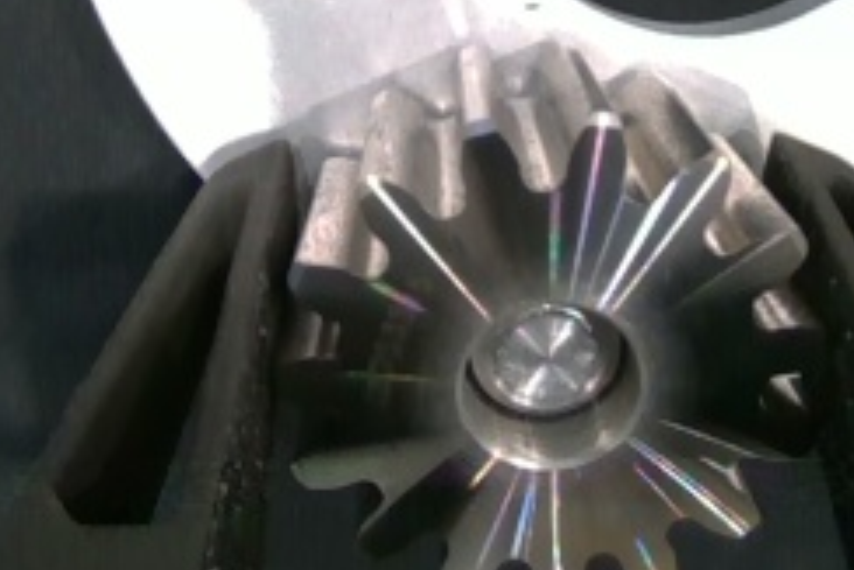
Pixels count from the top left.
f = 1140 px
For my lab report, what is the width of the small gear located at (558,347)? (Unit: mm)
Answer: about 47 millimetres
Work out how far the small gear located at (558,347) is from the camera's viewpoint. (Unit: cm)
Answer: about 10.7 centimetres
